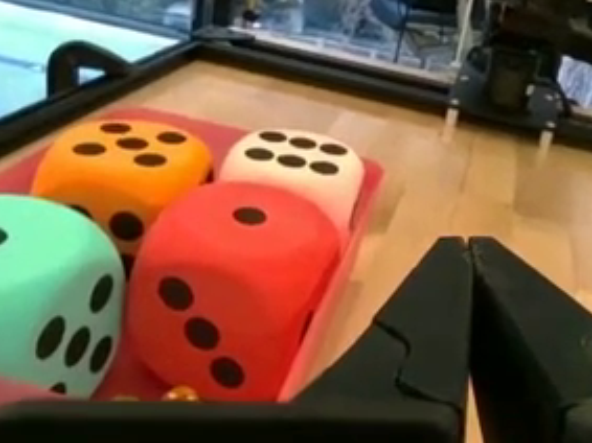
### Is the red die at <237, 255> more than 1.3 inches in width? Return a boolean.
true

